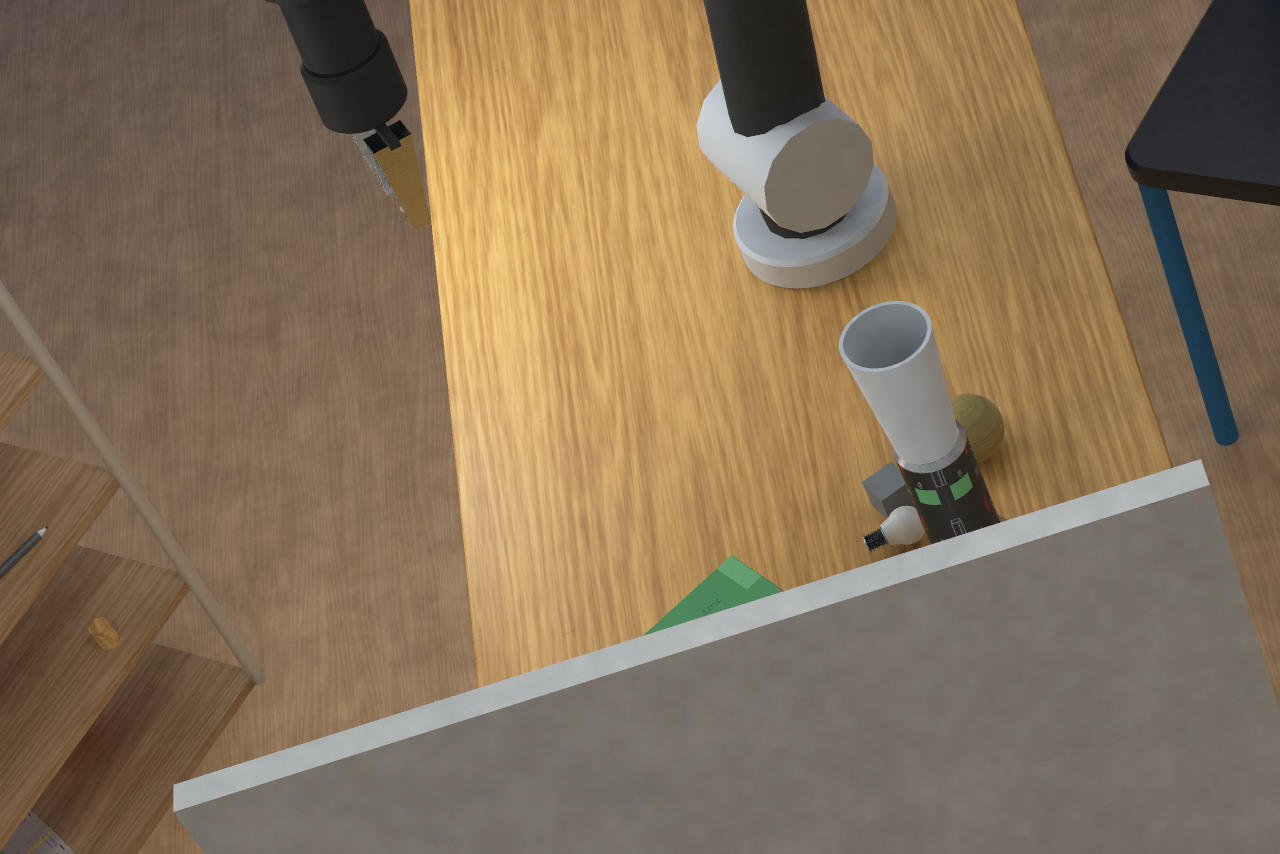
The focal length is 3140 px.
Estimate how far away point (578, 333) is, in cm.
281.1
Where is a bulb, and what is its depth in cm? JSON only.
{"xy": [896, 529], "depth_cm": 249.4}
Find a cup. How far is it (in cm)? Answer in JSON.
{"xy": [902, 378], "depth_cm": 212.7}
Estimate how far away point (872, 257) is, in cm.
274.3
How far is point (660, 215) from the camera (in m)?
2.883
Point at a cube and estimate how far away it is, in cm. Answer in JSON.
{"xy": [887, 490], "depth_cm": 251.9}
